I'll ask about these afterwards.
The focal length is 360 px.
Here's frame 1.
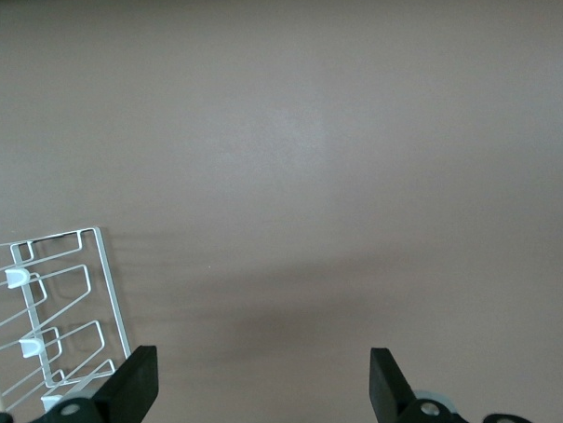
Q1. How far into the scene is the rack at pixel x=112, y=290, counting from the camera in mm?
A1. Approx. 550 mm

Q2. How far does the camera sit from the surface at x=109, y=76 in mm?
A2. Approx. 530 mm

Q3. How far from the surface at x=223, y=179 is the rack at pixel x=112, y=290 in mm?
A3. Approx. 241 mm

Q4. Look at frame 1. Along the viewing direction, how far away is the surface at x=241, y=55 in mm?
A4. Approx. 523 mm

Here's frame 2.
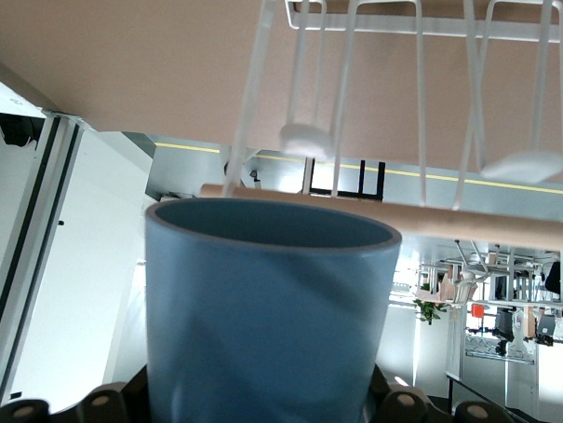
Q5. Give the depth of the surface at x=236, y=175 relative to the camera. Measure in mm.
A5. Approx. 188 mm

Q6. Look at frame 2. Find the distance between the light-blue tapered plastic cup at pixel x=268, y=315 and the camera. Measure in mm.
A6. Approx. 79 mm

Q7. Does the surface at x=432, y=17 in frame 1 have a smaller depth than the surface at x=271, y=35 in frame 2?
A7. No

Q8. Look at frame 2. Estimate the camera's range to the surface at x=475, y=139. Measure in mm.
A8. Approx. 166 mm

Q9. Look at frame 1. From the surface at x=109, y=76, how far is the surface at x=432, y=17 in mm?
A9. Approx. 474 mm

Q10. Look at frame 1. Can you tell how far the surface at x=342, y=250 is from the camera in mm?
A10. Approx. 538 mm

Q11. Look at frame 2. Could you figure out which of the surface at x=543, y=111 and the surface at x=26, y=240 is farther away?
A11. The surface at x=26, y=240

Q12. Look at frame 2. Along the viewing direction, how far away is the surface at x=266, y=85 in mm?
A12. Approx. 376 mm

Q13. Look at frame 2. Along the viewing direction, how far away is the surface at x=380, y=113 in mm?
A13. Approx. 404 mm

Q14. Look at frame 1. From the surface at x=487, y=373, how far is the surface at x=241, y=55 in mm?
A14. Approx. 608 mm

